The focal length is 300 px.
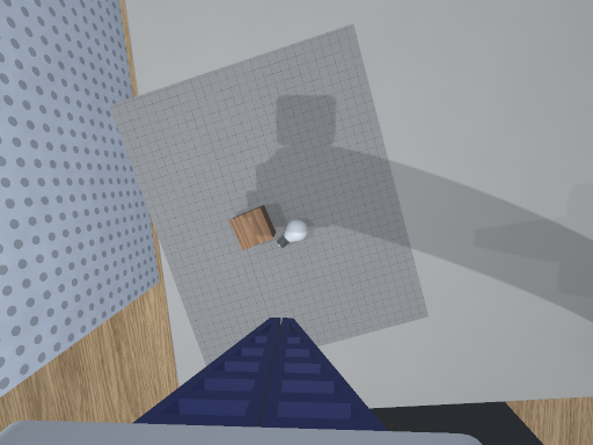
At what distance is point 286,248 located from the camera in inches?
14.86

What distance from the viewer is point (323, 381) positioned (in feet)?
0.284

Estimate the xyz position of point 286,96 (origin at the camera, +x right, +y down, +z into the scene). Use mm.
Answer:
(-11, -146, 352)

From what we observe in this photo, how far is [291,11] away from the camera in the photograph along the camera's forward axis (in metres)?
0.339

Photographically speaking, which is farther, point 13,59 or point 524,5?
point 13,59

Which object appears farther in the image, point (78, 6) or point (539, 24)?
point (78, 6)

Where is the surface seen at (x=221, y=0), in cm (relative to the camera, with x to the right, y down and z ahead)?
(-8.3, -24.8, 33.9)

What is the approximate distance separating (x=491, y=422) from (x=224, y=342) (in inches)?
26.61

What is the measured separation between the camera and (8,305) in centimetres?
53.0

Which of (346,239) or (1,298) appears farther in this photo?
(1,298)

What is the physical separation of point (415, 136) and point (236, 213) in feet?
0.759

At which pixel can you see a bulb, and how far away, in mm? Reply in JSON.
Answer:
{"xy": [293, 233], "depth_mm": 349}

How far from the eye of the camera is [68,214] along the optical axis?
2.230ft

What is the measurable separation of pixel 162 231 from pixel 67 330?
48.2 cm

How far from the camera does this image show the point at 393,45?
13.49 inches

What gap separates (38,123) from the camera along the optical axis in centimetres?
61.7

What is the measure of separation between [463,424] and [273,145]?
2.474ft

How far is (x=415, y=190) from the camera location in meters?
0.365

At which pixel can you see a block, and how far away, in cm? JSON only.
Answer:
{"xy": [253, 227], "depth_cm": 33.7}
